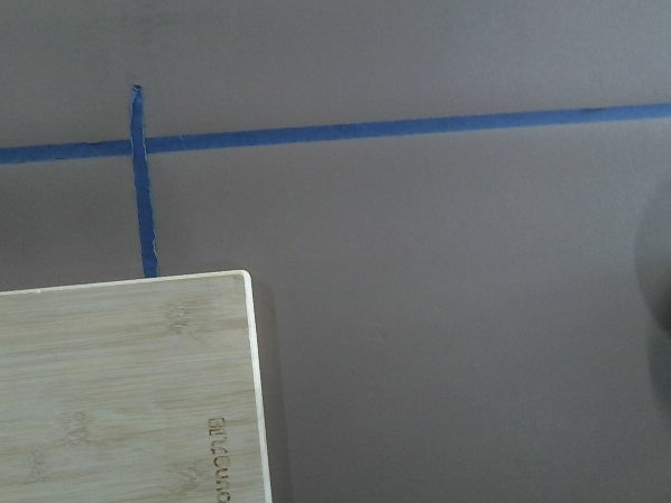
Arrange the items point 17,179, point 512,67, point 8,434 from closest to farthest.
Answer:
point 8,434 → point 17,179 → point 512,67

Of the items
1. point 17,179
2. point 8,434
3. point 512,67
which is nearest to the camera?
point 8,434

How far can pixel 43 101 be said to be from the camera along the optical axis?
1.065 ft

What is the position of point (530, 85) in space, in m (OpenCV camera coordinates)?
(0.132, -0.112, 0.354)

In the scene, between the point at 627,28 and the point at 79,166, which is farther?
the point at 627,28

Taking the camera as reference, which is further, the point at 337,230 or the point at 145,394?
the point at 337,230

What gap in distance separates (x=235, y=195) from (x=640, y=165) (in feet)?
0.907

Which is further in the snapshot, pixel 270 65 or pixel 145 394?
pixel 270 65

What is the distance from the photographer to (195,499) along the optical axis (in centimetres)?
30.7

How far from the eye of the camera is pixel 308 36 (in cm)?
34.1

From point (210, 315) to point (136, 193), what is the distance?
0.091 m

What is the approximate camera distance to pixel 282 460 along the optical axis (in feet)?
1.078

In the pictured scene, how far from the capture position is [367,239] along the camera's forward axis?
34.0 cm

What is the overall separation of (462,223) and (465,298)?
5.0 centimetres

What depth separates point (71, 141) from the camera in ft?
1.067

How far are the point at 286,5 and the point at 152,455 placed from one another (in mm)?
292

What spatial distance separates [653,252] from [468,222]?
0.133m

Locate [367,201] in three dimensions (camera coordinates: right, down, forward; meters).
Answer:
(0.021, -0.033, 0.341)

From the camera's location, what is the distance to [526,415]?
34.5 centimetres

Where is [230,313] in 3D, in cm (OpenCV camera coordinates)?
(-6.3, 3.7, 31.3)

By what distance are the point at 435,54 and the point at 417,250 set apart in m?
0.131

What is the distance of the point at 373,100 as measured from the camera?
1.128 ft

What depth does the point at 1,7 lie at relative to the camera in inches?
12.78
